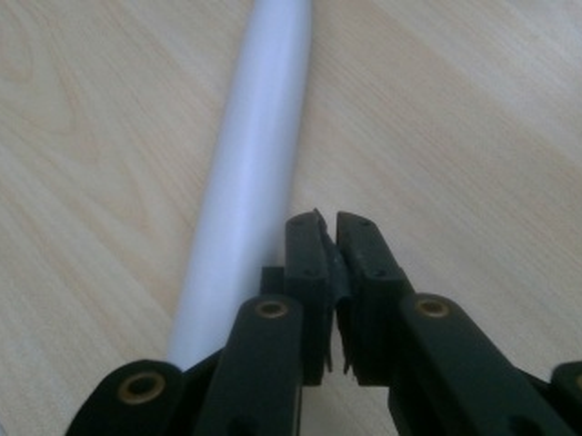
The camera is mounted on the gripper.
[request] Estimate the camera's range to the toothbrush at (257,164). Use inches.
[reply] ~4.9in
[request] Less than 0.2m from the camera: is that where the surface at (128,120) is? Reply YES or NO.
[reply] YES
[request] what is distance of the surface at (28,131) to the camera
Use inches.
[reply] ~5.5in
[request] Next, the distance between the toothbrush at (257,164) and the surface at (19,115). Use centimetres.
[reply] ~9.2cm
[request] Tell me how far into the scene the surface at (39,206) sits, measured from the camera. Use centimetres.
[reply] ~13.1cm
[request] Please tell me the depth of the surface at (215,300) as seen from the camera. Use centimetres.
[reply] ~9.3cm
